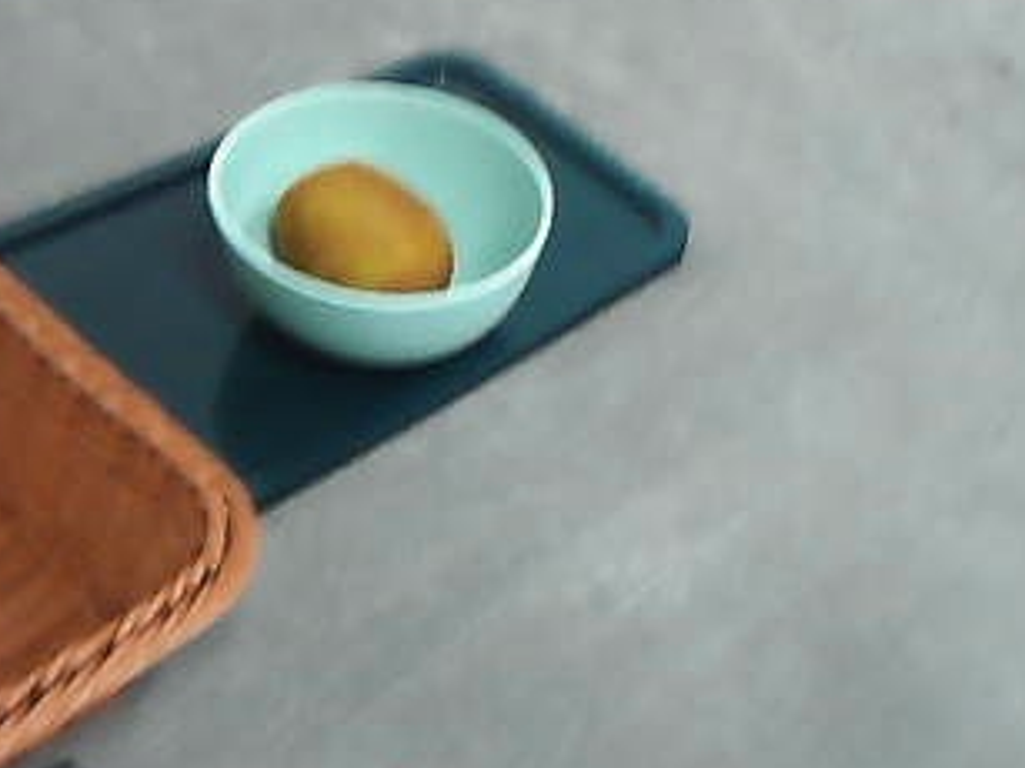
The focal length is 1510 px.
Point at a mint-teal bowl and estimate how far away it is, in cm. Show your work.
Location: (459, 155)
Opposite edges: (210, 165), (533, 273)
Size in the image = sqrt((533 - 210)^2 + (273 - 165)^2) = 341 px
Physical size: about 12.3 cm
Distance from the camera = focal length * physical size / size in the image = 1510 * 12.3 / 341 = 54.5 cm
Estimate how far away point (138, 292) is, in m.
0.565
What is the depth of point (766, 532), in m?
0.542
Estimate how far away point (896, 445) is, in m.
0.584
